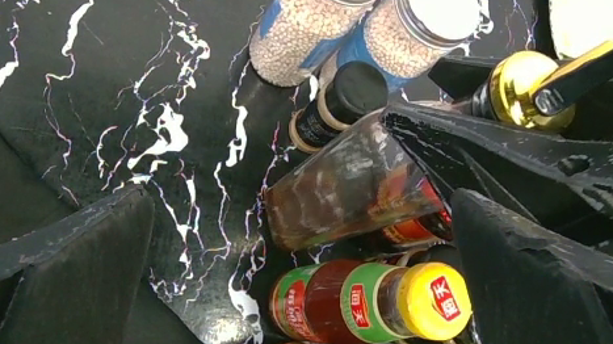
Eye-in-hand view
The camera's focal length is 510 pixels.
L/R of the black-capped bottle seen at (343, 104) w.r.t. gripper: right
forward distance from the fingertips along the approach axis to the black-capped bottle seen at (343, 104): 15 cm
